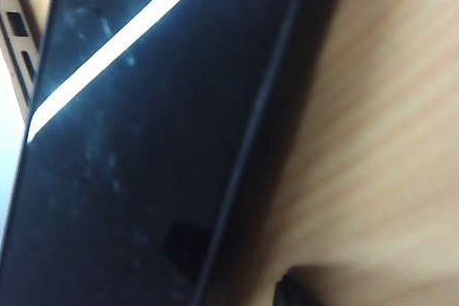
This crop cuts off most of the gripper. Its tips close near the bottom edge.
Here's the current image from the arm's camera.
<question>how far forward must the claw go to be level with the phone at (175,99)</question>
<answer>2.5 cm</answer>
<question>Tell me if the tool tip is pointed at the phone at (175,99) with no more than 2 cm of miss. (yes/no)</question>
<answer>no</answer>
